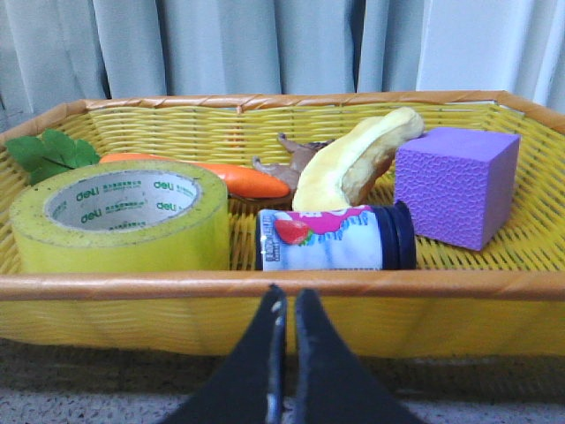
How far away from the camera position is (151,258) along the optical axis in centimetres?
20.1

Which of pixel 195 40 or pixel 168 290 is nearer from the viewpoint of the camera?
pixel 168 290

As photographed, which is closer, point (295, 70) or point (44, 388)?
point (44, 388)

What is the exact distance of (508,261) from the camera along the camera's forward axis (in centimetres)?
26.7

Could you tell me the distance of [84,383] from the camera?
19.6 centimetres

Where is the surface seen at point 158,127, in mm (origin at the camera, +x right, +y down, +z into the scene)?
(-118, -69, 400)

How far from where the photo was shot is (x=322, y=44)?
58.8 centimetres

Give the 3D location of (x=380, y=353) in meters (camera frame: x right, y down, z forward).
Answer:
(0.042, 0.067, 0.192)

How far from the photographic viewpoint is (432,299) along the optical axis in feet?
0.490

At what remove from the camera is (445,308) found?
0.154m

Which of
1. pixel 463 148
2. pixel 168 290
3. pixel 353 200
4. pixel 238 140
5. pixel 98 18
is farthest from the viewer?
pixel 98 18

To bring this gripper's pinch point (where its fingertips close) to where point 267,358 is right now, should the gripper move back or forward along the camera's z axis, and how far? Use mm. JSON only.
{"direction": "back", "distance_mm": 38}

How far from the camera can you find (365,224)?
0.217m

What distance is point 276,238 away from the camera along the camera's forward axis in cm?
21.4

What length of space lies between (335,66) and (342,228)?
433mm

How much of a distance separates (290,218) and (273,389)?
15.4 cm

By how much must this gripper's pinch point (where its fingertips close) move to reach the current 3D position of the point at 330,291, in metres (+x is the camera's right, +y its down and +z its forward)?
(0.014, -0.002, 0.028)

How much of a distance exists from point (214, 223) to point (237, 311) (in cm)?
7.4

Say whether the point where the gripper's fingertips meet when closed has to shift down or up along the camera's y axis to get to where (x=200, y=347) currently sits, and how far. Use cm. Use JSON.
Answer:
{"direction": "down", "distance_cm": 3.2}

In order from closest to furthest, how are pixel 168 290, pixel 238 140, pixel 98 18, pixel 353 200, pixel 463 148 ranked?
pixel 168 290 → pixel 463 148 → pixel 353 200 → pixel 238 140 → pixel 98 18

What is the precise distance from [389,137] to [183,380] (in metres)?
0.202

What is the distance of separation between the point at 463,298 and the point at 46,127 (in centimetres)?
33.2

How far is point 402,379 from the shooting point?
195mm

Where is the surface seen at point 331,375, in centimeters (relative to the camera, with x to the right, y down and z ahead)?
(0.8, 2.9, 7.3)

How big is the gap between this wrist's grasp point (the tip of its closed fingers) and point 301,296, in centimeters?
1.5

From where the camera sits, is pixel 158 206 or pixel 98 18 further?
pixel 98 18

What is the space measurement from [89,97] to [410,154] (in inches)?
19.16
